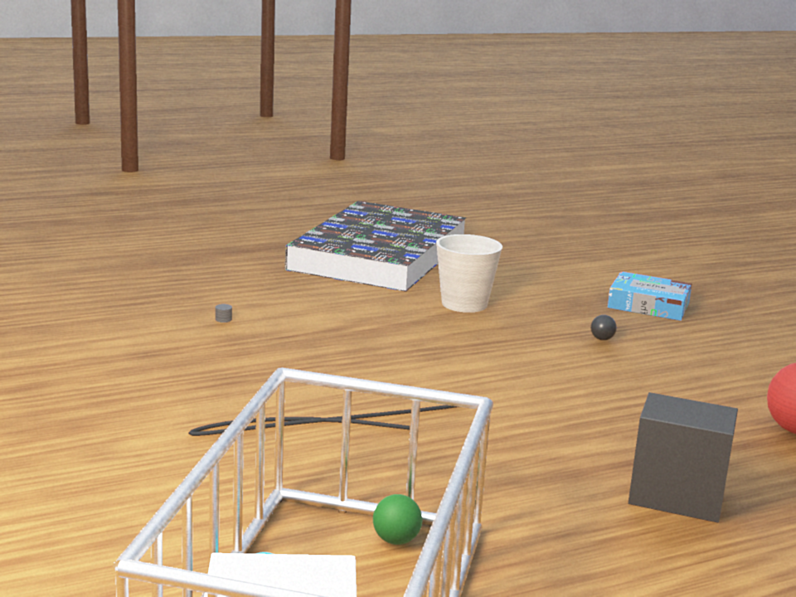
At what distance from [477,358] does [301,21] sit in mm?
2515

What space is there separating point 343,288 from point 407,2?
243.6 cm

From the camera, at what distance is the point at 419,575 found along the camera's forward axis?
69.3 centimetres

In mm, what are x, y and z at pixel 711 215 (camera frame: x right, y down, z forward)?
(513, -136, 1944)

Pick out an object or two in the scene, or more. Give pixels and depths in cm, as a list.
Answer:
- box [682,456]: 100.2 cm

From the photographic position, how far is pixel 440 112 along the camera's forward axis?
103.44 inches

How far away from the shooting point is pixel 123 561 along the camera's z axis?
690 mm

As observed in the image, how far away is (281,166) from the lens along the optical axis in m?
2.091

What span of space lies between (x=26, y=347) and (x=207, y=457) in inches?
21.26

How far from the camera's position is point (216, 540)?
33.46 inches

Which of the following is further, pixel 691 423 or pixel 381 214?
pixel 381 214

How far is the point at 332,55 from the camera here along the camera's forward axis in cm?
329.4

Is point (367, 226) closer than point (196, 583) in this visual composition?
No

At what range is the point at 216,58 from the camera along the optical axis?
10.322 feet

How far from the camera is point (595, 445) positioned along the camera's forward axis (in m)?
1.136

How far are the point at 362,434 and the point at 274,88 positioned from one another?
1.788 metres

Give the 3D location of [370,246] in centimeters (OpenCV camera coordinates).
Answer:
(-3.7, -6.8, 156.8)
